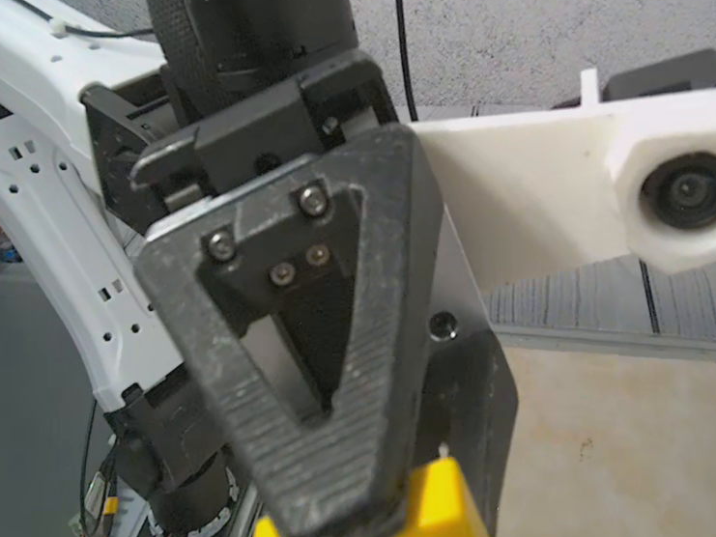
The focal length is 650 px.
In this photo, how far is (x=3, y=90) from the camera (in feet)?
1.058

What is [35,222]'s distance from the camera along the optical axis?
39.2 cm

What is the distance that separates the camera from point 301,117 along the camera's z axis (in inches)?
5.86

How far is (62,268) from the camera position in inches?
15.81

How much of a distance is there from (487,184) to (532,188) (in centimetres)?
1.1

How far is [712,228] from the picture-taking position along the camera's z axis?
14.4 centimetres

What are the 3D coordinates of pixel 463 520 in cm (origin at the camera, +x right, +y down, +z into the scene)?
(1.5, 3.1, 9.1)

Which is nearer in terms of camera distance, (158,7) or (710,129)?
(710,129)

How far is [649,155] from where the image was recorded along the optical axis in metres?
0.137

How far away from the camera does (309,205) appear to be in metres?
0.135

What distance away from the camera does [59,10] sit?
328 millimetres

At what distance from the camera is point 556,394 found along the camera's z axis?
0.614 m

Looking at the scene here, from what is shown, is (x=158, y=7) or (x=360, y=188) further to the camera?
(x=158, y=7)

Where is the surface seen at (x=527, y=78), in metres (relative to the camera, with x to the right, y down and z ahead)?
(0.159, -0.165, 0.585)

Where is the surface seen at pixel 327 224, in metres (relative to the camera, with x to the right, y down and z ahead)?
(-0.006, -0.009, 0.134)

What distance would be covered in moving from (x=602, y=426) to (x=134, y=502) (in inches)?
15.58

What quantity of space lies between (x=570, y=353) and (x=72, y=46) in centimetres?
51.8

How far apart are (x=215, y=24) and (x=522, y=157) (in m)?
0.097

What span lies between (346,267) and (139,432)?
13.37 inches

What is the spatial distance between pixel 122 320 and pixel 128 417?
6.0 cm
